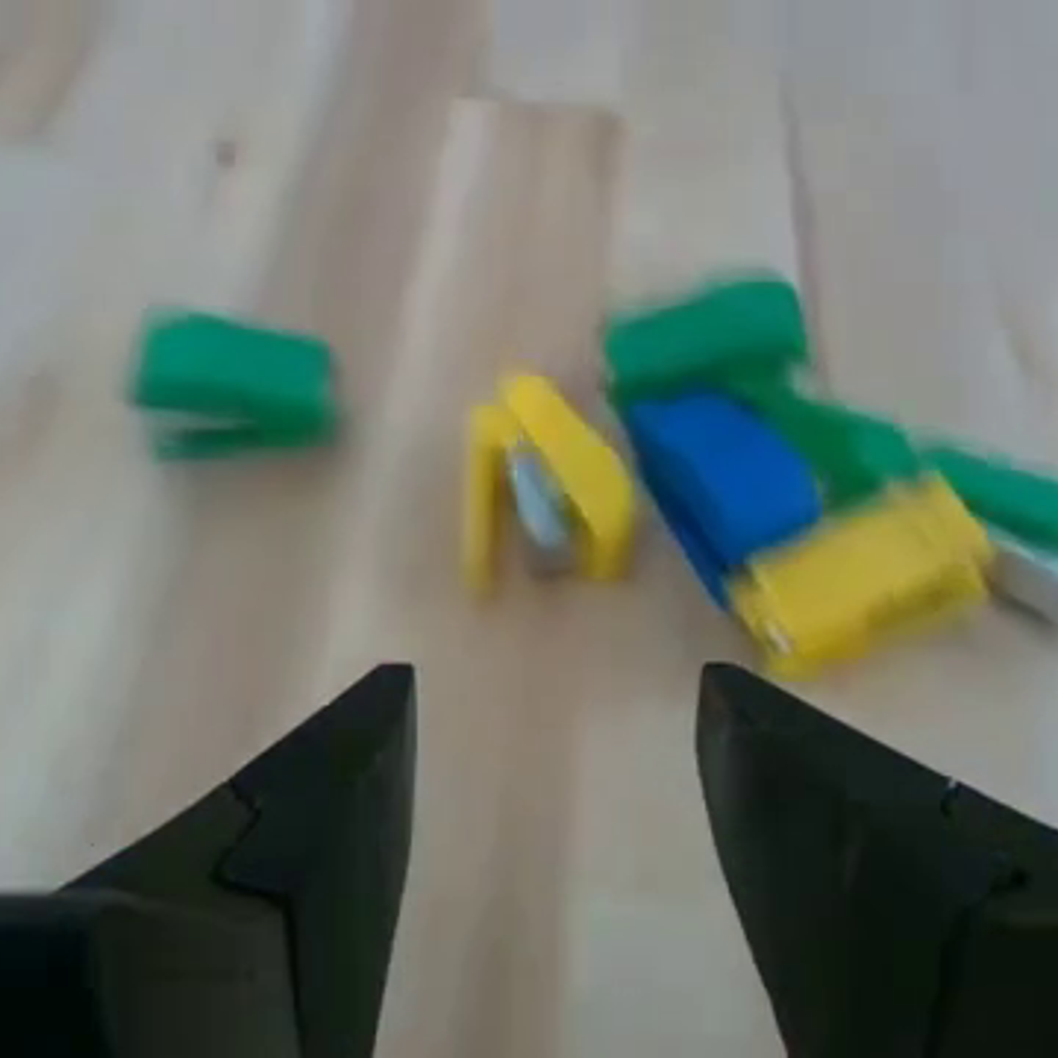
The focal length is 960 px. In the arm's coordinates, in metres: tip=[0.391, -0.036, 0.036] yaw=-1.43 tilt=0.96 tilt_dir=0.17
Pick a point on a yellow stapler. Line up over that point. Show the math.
Yellow stapler: at (545, 471)
Where the gripper would land: (554, 840)
Gap right in the image ≈ 0.001 m
Gap up in the image ≈ 0.060 m
Image right, in the arm's axes = (cos(yaw), sin(yaw)) = (cos(-1.43), sin(-1.43)) = (0.140, -0.990)
Image up, in the arm's axes = (-sin(yaw), cos(yaw)) = (0.990, 0.140)
Move = gap right × image right + gap up × image up = 0.001 × (0.140, -0.990) + 0.060 × (0.990, 0.140) = (0.060, 0.007) m
Goal = tip + move = (0.391, -0.036) + (0.060, 0.007) = (0.451, -0.029) m
Length of the move = √(0.060² + 0.007²) = 0.060 m
Already lined up (within 0.02 m)? 0.060 ≥ 0.02, so no
